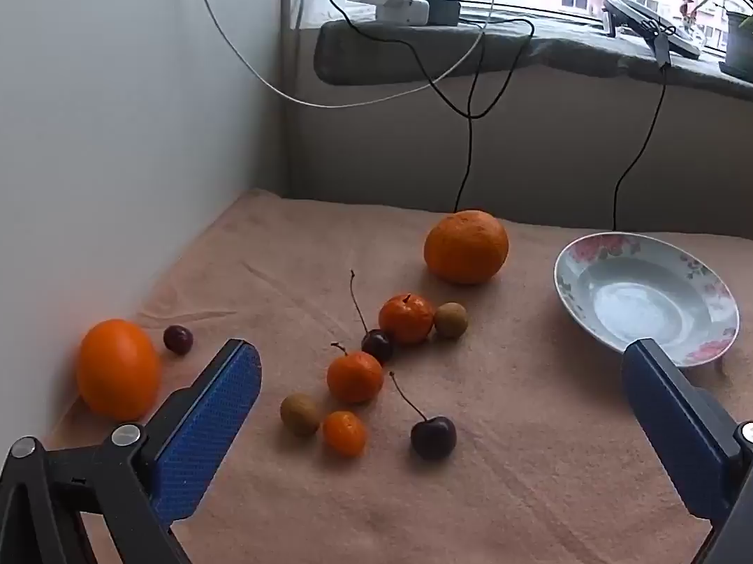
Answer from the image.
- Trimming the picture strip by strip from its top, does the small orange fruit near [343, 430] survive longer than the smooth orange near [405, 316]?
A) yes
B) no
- A)
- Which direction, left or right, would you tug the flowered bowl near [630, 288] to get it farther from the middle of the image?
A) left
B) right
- B)
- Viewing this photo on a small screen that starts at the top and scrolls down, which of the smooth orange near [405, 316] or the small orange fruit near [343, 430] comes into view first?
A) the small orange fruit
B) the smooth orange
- B)
